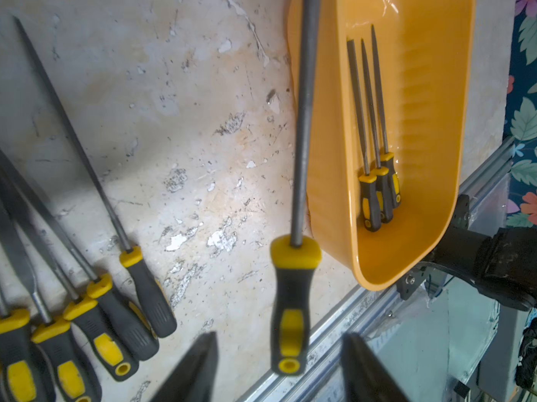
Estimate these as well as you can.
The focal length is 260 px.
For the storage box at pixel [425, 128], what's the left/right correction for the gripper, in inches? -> 5.8 inches right.
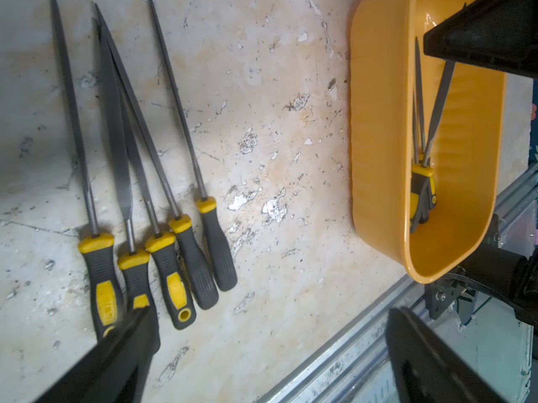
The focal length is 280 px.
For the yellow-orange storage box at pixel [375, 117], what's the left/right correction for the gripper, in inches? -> 3.1 inches right.
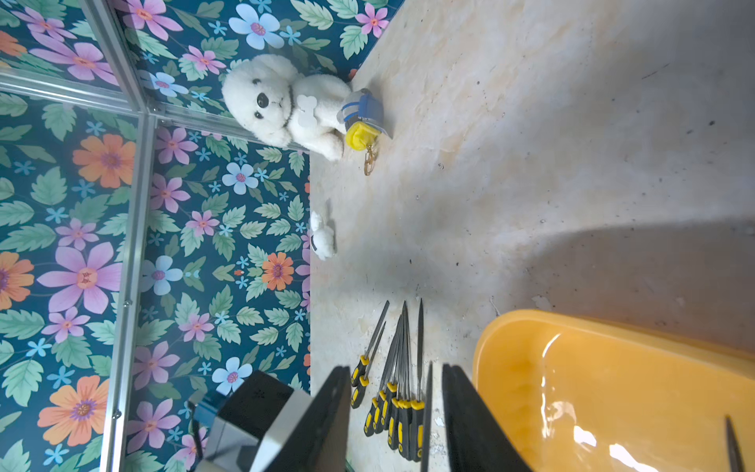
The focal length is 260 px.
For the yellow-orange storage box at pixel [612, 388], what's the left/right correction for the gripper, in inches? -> 5.7 inches right.
